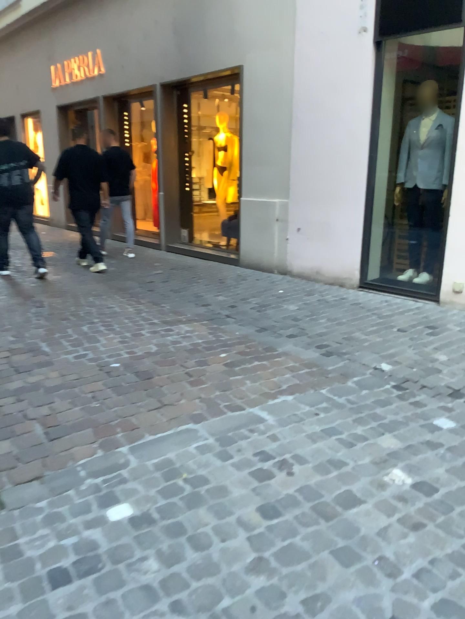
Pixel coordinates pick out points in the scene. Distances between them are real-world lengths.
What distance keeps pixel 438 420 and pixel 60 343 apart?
248 centimetres

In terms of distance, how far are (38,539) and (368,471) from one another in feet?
4.17

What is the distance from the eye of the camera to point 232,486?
1.99 m

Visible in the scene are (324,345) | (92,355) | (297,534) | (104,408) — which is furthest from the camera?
(324,345)

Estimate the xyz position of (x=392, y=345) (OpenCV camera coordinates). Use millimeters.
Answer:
(1142, 306, 3639)

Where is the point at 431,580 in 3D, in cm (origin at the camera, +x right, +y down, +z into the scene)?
(60, 84, 154)

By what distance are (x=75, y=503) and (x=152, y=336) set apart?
193 centimetres

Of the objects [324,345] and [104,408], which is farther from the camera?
[324,345]

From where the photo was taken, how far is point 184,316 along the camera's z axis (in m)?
4.29

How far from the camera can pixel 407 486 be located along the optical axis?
201 cm

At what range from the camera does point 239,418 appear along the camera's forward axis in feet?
8.30

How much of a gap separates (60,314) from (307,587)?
133 inches

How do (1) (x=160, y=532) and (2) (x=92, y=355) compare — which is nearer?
(1) (x=160, y=532)

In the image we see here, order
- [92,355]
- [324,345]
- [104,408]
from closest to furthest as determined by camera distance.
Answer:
[104,408] → [92,355] → [324,345]

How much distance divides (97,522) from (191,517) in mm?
330

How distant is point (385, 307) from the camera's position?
15.2ft

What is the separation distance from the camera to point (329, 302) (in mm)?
4793

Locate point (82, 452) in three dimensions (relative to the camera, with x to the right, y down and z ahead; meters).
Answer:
(-0.65, 0.65, 2.24)

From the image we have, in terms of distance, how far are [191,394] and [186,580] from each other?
131 cm

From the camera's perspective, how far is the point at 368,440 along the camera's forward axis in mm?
2350

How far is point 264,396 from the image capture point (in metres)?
2.79

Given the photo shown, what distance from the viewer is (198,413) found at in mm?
2580
